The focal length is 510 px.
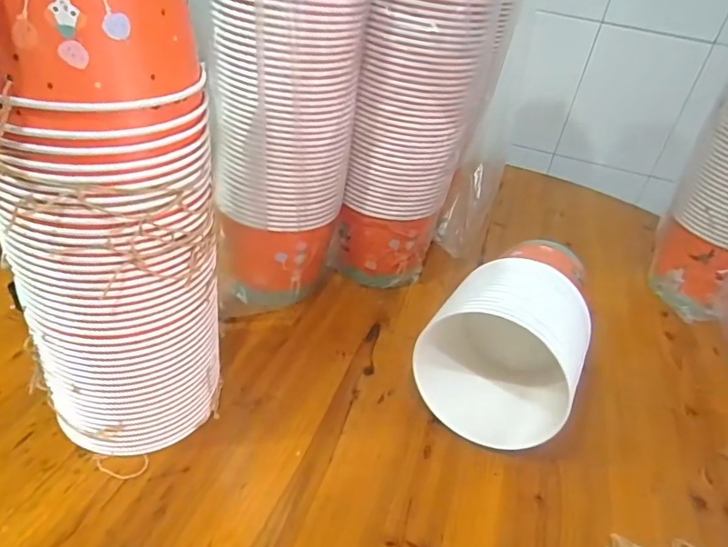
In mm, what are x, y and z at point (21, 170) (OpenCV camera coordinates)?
(-223, -67, 334)

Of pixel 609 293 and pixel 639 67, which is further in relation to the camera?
pixel 639 67

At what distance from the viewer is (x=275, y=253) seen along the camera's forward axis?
663 mm

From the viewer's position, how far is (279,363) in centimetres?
64.2

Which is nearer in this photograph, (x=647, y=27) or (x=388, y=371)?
(x=388, y=371)

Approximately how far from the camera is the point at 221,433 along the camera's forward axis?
0.541 meters

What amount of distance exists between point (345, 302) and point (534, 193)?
0.614m

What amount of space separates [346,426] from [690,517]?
0.368 m

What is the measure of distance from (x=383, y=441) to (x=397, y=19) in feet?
1.524

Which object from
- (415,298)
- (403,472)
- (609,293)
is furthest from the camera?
(609,293)

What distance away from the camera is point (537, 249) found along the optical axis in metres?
0.671

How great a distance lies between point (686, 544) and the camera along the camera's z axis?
1.646 ft

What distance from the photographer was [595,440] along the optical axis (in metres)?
0.598

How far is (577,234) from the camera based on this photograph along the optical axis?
3.368ft

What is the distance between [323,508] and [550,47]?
3.711 feet

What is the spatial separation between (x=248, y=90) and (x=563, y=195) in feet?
2.745

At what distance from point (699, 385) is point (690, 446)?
12.1cm

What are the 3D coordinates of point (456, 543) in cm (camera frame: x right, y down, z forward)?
(8.6, 25.3, 48.1)

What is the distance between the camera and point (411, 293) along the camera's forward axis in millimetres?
795

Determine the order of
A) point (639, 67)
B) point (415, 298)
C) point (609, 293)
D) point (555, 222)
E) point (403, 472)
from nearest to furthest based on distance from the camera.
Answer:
point (403, 472), point (415, 298), point (609, 293), point (555, 222), point (639, 67)

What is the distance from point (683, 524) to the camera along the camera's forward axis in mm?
521

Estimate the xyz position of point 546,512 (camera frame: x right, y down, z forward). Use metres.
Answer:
(0.185, 0.241, 0.518)

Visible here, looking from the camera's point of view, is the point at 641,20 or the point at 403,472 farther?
the point at 641,20
